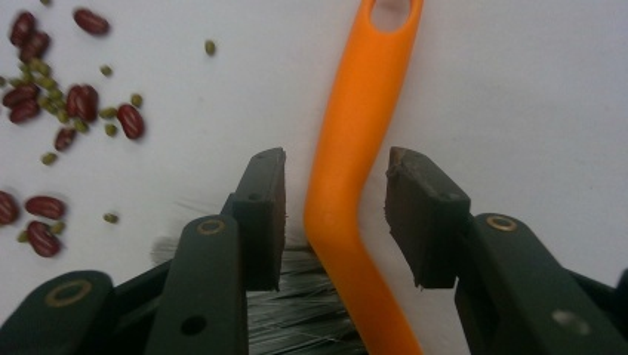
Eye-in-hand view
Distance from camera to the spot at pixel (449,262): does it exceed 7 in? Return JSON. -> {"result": false}
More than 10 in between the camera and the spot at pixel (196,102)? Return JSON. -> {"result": false}
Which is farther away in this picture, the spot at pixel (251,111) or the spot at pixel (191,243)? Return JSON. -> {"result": "spot at pixel (251,111)"}
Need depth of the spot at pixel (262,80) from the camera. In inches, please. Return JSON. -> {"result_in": 5.3}
